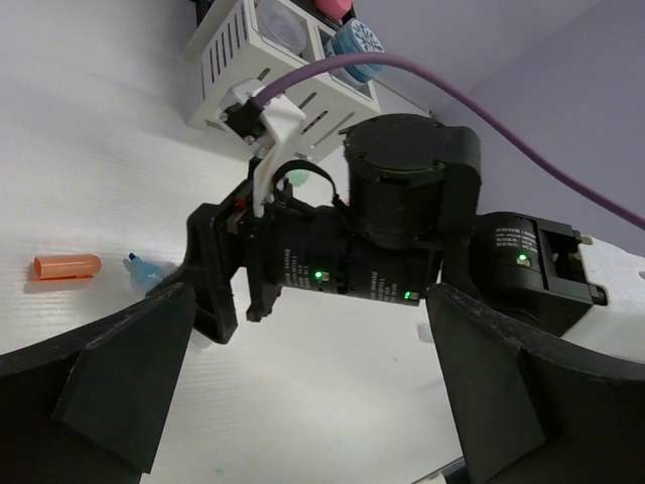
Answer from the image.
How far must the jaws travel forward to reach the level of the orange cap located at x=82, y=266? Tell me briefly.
91mm ahead.
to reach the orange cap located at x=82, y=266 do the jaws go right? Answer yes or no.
no
